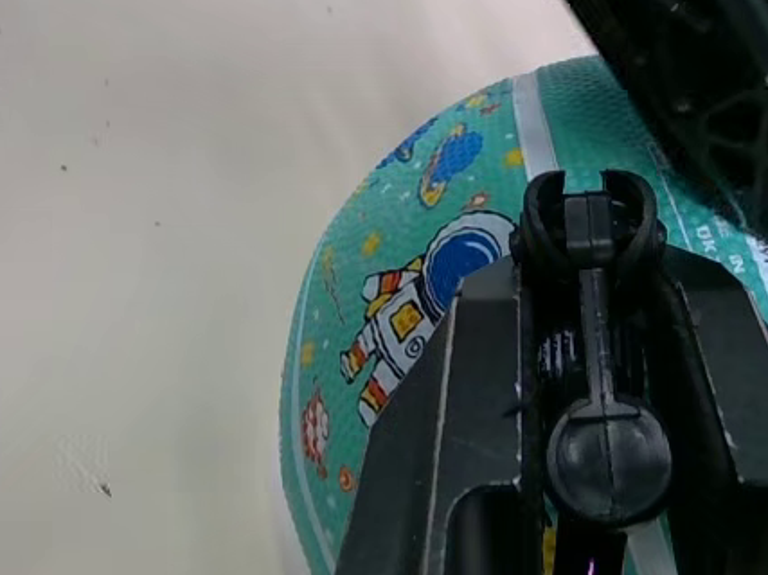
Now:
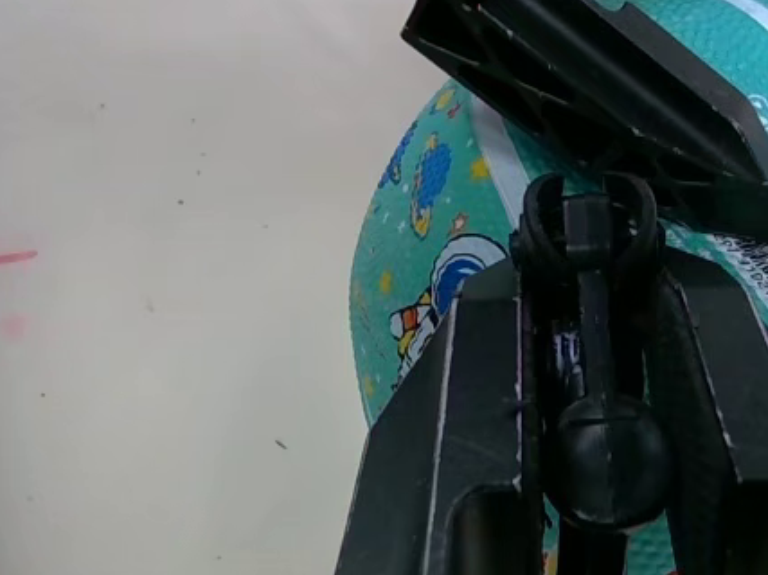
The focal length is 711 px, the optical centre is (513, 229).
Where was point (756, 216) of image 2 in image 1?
moved
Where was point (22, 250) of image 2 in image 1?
out of view
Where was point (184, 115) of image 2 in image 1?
[87, 29]
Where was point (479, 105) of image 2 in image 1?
moved
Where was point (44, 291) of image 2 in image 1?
out of view
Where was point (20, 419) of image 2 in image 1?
out of view
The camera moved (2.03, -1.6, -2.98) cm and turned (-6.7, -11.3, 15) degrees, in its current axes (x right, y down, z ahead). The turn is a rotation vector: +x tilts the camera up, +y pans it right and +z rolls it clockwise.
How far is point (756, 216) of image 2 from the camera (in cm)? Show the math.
In image 1: it moved, so can't triangulate
Depth ≈ 10.9 cm
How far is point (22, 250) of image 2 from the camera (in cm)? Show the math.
In image 1: out of view, so can't triangulate
Depth ≈ 21.7 cm
